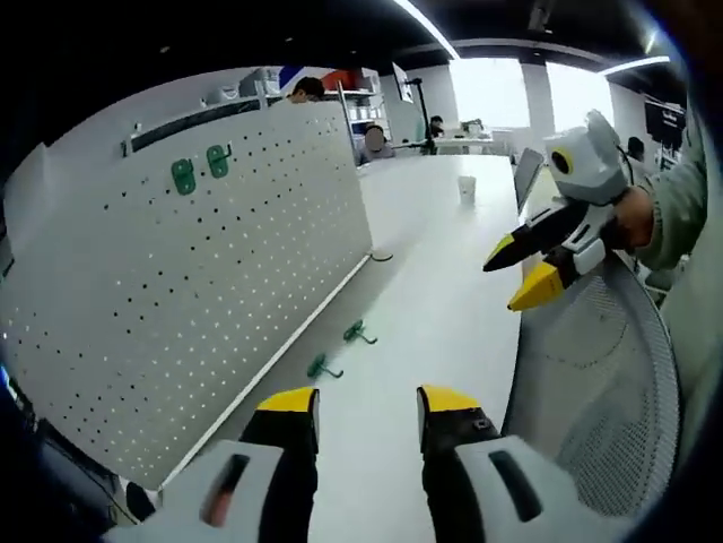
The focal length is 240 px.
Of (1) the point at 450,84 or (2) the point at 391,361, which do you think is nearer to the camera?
(2) the point at 391,361

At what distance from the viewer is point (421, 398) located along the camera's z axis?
0.097 meters

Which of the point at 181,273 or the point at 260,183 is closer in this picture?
the point at 181,273

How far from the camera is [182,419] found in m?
0.215

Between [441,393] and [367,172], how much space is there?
5.293ft

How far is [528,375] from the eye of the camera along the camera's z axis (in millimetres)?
257

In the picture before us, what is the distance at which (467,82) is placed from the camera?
3601mm

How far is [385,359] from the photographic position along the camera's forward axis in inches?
13.17

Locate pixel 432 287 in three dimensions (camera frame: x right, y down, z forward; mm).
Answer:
(127, 21, 441)

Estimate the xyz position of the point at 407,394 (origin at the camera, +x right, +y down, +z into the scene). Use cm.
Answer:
(5.5, 15.2, 28.0)

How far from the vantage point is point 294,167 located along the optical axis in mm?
345

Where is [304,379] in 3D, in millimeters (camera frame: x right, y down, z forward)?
(-91, 155, 330)

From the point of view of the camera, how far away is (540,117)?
3.209 meters

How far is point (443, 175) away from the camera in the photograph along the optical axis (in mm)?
1113

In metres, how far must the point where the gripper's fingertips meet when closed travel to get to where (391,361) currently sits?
0.220

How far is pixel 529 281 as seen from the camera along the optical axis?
0.512ft

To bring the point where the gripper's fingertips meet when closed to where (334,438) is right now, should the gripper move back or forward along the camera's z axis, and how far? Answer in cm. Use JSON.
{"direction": "forward", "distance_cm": 12.2}

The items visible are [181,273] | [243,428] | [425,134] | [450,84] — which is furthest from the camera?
[450,84]

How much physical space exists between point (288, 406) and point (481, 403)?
10.18 inches

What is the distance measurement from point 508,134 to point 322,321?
3443 millimetres

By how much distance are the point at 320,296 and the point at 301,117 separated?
1.087ft

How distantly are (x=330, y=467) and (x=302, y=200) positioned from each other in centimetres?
39.0

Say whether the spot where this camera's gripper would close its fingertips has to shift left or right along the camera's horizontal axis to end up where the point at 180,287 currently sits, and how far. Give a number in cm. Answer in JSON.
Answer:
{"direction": "left", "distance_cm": 21.8}

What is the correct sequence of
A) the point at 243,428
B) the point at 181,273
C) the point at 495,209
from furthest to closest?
the point at 495,209 > the point at 243,428 > the point at 181,273

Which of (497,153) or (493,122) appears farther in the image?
(493,122)

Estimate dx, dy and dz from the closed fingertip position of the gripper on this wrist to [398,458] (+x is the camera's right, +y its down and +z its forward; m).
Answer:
(0.040, 0.154, 0.086)

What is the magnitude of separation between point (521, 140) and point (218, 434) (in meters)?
6.006
